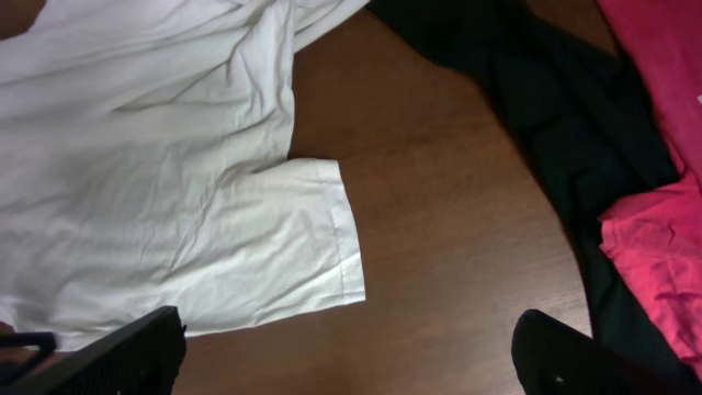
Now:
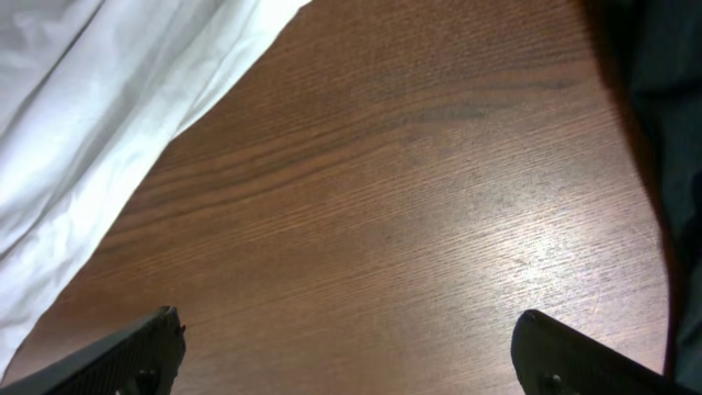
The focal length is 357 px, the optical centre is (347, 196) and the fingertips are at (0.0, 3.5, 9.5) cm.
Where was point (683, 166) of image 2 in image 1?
[554, 170]
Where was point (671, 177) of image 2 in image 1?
[550, 177]
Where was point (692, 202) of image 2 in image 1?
[568, 194]
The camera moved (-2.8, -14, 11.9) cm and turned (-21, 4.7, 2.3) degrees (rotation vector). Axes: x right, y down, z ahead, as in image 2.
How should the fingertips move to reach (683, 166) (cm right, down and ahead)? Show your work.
Match in image 1: (554, 170)
Lens distortion: small
Without the rotation = (554, 170) rotated by (21, -4.7, -2.3) degrees = (531, 24)
Shift in x = 531 - 683 = -152 px
Pixels from centre = 531 - 347 = 184 px
Depth = (focal length × move right - pixels from centre × move ahead) / shift = (357 × (-2.8) - 184 × 11.9) / (-152) = (-999.6 - 2189.6) / (-152) = -3189.2 / (-152) = 21.0 cm
Right of the camera ≈ 20.0 cm
Down from the camera ≈ -1.8 cm
From the fingertips = (right, down, depth) - fingertips = (20.0, -1.8, 21.0) - (0.0, 3.5, 9.5) = (20.0, -5.3, 11.5) cm
Between the fingers? no
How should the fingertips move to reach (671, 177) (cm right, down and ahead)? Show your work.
Match in image 1: (550, 177)
Lens distortion: small
Without the rotation = (550, 177) rotated by (21, -4.7, -2.3) degrees = (526, 32)
Shift in x = 526 - 671 = -145 px
Pixels from centre = 526 - 347 = 179 px
Depth = (focal length × move right - pixels from centre × move ahead) / shift = (357 × (-2.8) - 179 × 11.9) / (-145) = (-999.6 - 2130.1) / (-145) = -3129.7 / (-145) = 21.6 cm
Right of the camera ≈ 19.9 cm
Down from the camera ≈ -1.2 cm
From the fingertips = (right, down, depth) - fingertips = (19.9, -1.2, 21.6) - (0.0, 3.5, 9.5) = (19.9, -4.7, 12.1) cm
Between the fingers? no
